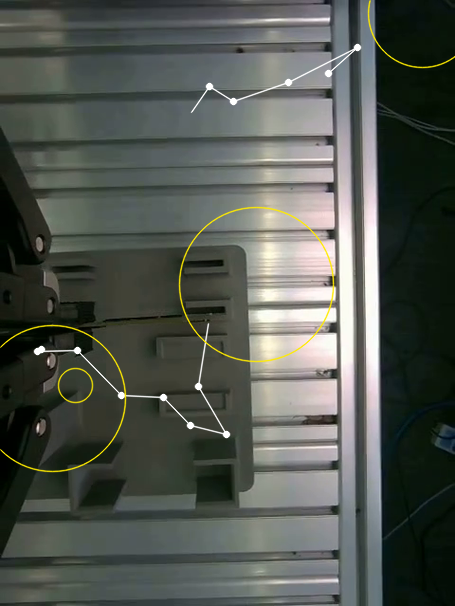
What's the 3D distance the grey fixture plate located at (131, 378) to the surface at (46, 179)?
Around 18.2 centimeters.
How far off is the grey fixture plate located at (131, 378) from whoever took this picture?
Around 31.0 centimeters.
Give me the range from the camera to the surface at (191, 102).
Around 31.4 centimeters.
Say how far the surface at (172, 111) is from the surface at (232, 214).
Around 10.1 centimeters.
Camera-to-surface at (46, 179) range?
Around 31.2 centimeters.
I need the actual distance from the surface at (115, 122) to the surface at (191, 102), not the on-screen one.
Around 6.6 centimeters.
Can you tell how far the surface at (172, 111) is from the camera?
Around 31.4 centimeters.
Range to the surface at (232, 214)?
Around 31.8 centimeters.
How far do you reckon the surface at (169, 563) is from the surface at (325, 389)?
Around 20.3 centimeters.
